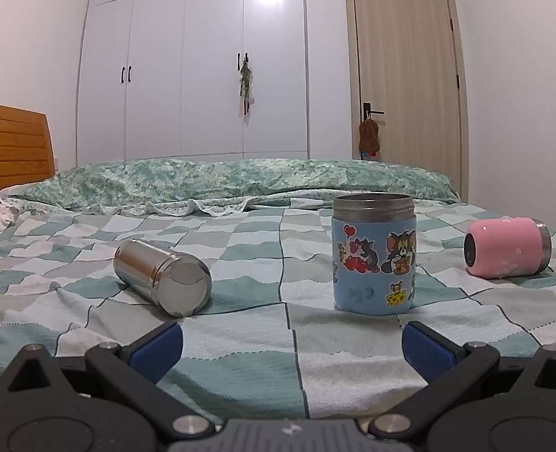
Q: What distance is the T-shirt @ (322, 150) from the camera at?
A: No T-shirt in this image
Q: Give the depth of the blue cartoon-stickered cup @ (374, 254) relative to the camera.
A: 29 centimeters
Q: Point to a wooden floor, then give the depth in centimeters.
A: Not in the image
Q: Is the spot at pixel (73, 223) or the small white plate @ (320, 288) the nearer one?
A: Small white plate not visible
Q: Roughly how far is the spot at pixel (43, 267) from the spot at pixel (163, 70) in the actual scene?
A: 210 centimeters
Q: Could you work out the distance between the spot at pixel (312, 123) and the spot at pixel (419, 54)?
A: 101 centimeters
Q: Where in the image do you see a steel cup, and how far from the camera (in centimeters)?
A: (163, 270), 32 centimeters
Q: Give a pixel on a white wardrobe, and its distance along the optical axis in centimeters.
A: (197, 60), 220 centimeters
